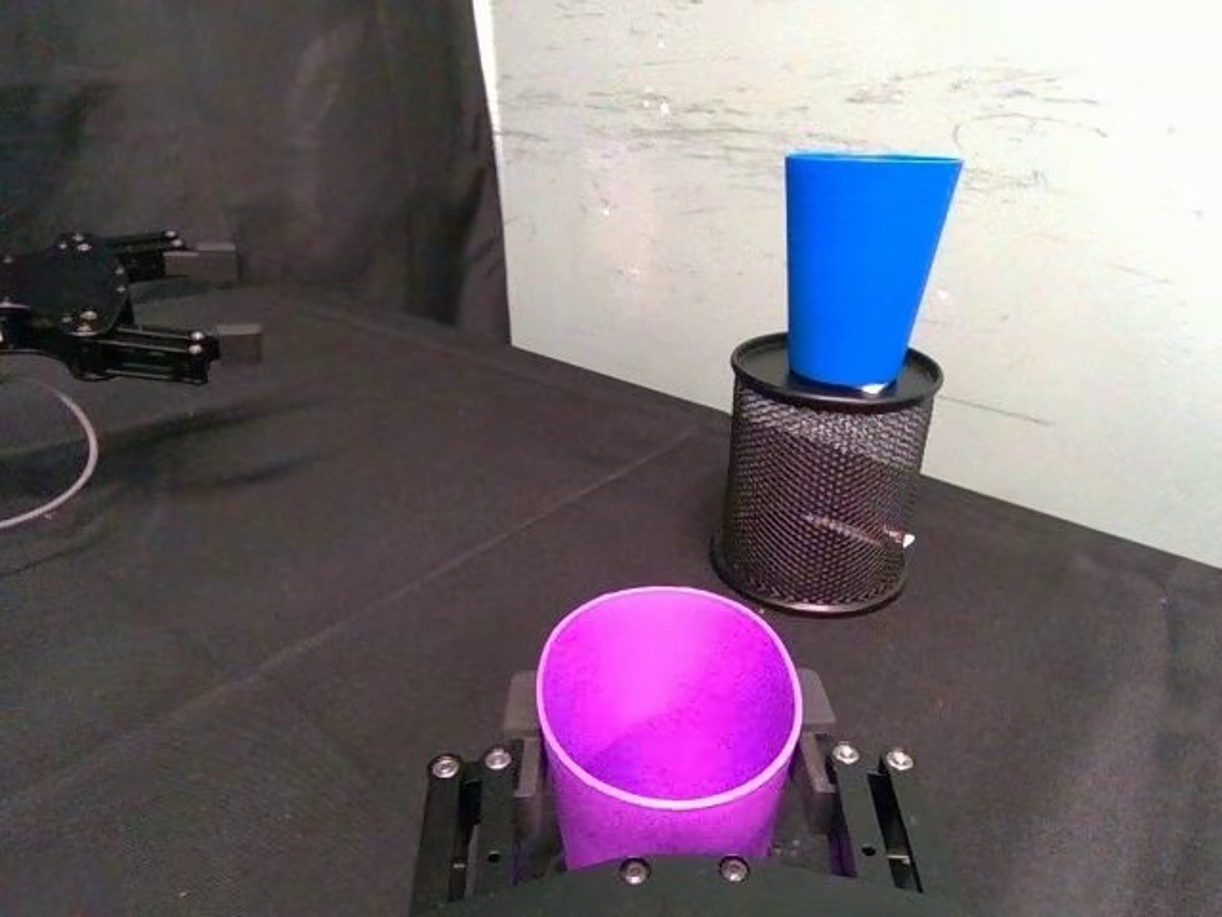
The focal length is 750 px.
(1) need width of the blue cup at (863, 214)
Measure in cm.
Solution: 4.9 cm
